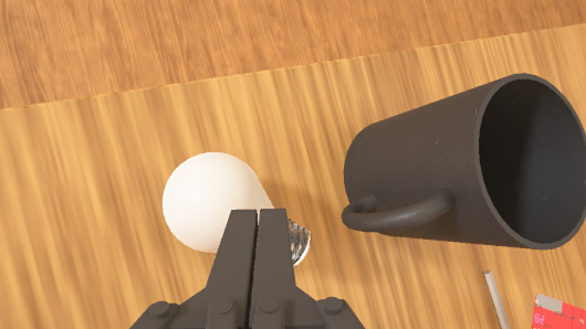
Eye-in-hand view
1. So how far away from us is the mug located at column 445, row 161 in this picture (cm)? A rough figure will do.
Approximately 19 cm.
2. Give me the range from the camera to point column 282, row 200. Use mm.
Approximately 252 mm.
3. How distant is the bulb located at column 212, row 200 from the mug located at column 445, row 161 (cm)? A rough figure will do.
Approximately 12 cm.
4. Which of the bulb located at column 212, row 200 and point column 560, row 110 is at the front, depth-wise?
The bulb located at column 212, row 200.
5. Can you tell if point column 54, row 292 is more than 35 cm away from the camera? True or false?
False.
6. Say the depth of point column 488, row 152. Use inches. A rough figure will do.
Approximately 10 in.
